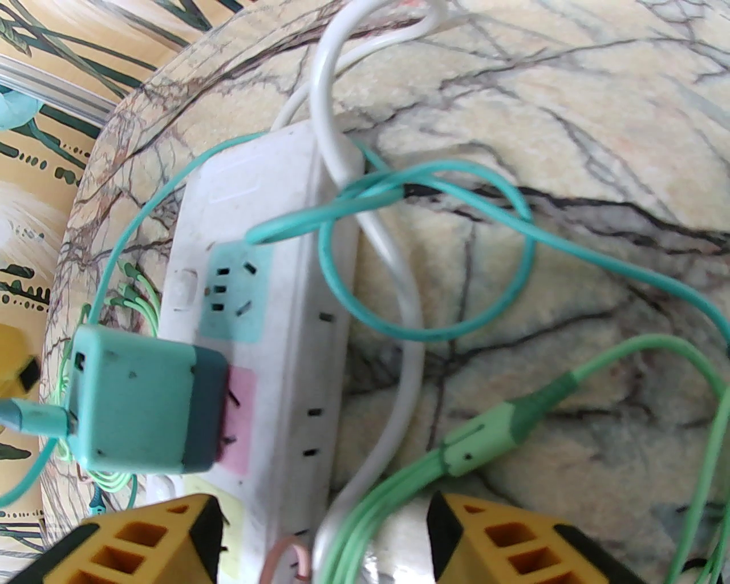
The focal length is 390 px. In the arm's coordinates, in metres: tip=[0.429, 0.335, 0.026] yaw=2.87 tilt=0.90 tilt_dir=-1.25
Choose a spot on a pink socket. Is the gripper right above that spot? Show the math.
Pink socket: pixel (241, 410)
Spot straight below the gripper: (378, 470)
Error right in the image ≈ -0.034 m
Error up in the image ≈ 0.018 m
Image right, in the arm's axes = (cos(yaw), sin(yaw)) = (cos(2.87), sin(2.87)) = (-0.963, 0.268)
Image up, in the arm's axes = (-sin(yaw), cos(yaw)) = (-0.268, -0.963)
Move = error right * image right + error up * image up = -0.034 * (-0.963, 0.268) + 0.018 * (-0.268, -0.963) = (0.028, -0.026) m
Target = tip + move = (0.429, 0.335) + (0.028, -0.026) = (0.457, 0.309) m
Distance to move = sqrt(0.028^2 + (-0.026)^2) = 0.038 m
Lined up (within 0.02 m)? 0.038 >= 0.02, so no
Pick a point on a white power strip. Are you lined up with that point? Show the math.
White power strip: pixel (319, 353)
Spot straight below the gripper: (378, 470)
Error right in the image ≈ -0.013 m
Error up in the image ≈ 0.037 m
Image right, in the arm's axes = (cos(yaw), sin(yaw)) = (cos(2.87), sin(2.87)) = (-0.963, 0.268)
Image up, in the arm's axes = (-sin(yaw), cos(yaw)) = (-0.268, -0.963)
Move = error right * image right + error up * image up = -0.013 * (-0.963, 0.268) + 0.037 * (-0.268, -0.963) = (0.003, -0.039) m
Target = tip + move = (0.429, 0.335) + (0.003, -0.039) = (0.432, 0.296) m
Distance to move = sqrt(0.003^2 + (-0.039)^2) = 0.039 m
Lined up (within 0.02 m)? 0.039 >= 0.02, so no
